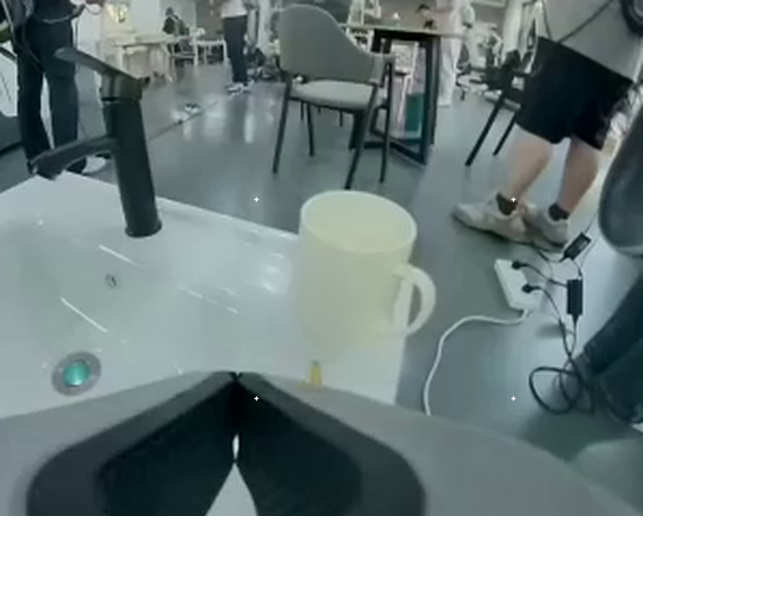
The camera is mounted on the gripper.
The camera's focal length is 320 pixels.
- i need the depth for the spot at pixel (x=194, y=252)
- 330 millimeters.
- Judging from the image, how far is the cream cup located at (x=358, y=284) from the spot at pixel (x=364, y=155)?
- 1923 millimeters.
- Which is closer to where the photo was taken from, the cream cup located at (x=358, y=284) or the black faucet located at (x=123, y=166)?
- The cream cup.
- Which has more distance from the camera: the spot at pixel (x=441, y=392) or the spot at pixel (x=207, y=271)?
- The spot at pixel (x=441, y=392).
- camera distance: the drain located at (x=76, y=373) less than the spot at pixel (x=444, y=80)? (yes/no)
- Yes.
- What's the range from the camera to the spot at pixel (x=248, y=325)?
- 285 millimeters.
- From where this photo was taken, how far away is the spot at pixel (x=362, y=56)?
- 1085 millimeters.
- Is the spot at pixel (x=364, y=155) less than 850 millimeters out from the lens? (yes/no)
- No.
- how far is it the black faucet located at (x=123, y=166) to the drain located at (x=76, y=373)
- 243 millimeters.
